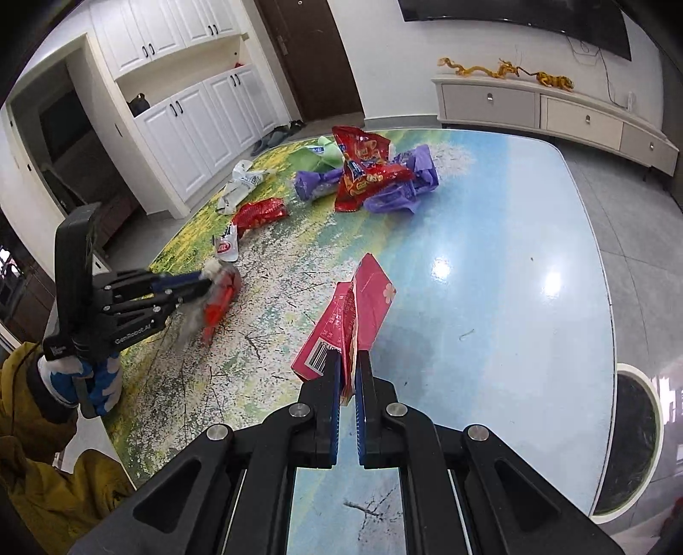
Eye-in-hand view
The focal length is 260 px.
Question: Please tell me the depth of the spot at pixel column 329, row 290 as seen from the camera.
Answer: Roughly 20.6 cm.

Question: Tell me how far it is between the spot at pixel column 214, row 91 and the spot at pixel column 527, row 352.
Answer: Roughly 265.5 cm.

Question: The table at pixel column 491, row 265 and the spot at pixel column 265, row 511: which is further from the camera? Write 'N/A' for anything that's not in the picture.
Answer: The table at pixel column 491, row 265.

